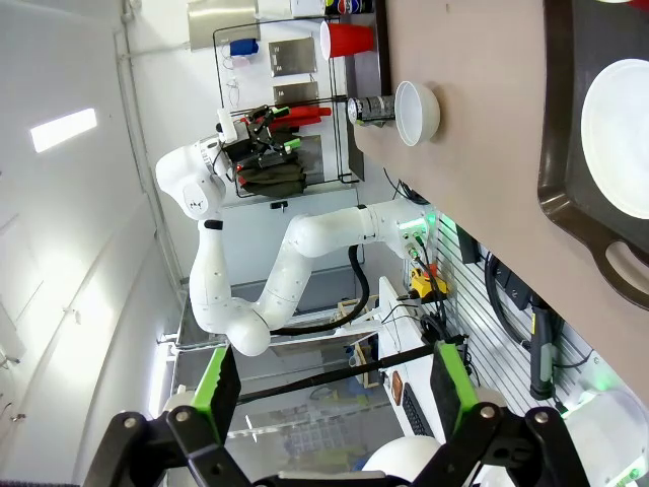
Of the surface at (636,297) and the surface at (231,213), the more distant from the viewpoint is the surface at (231,213).
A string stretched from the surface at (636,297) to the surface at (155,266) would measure 164.5 inches.
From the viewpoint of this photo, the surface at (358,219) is 39.5 inches away.
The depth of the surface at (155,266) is 149.0 inches.
